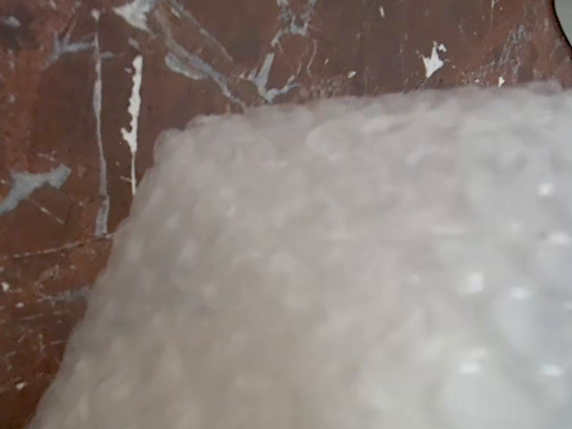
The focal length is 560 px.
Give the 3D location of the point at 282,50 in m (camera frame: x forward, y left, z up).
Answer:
(0.154, 0.003, 0.040)

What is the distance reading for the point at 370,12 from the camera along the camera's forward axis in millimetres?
183

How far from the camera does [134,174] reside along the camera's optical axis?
119 millimetres

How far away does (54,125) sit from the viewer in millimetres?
104

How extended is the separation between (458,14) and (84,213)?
16.3cm

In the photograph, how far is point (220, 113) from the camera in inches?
5.45

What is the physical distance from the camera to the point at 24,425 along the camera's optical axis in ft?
0.330

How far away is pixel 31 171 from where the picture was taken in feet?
0.329

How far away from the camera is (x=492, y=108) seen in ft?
0.298

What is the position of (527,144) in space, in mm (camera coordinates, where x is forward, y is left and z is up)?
(86, -30, 8)

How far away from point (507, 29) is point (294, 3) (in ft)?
0.422

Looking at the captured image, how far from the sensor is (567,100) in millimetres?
94

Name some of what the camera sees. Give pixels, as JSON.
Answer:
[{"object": "bubble wrap", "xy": [420, 394]}]
